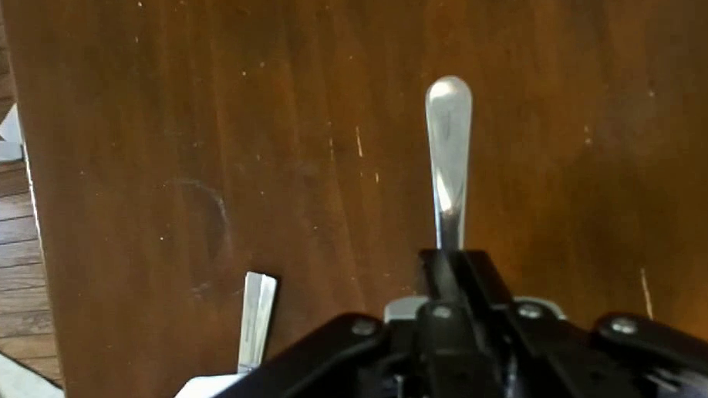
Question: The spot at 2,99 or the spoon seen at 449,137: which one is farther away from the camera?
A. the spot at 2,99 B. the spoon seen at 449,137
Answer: A

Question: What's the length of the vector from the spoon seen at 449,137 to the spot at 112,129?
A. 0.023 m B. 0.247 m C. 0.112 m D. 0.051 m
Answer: B

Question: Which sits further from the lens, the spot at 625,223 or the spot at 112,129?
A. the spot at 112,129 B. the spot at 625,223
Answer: A

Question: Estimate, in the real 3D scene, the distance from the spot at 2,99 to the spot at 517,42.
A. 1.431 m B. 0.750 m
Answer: A

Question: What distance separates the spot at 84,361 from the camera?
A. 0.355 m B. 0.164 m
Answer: A

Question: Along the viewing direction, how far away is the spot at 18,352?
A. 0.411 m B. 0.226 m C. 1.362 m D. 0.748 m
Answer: C

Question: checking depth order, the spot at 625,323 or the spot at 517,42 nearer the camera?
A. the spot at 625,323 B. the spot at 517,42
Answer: A

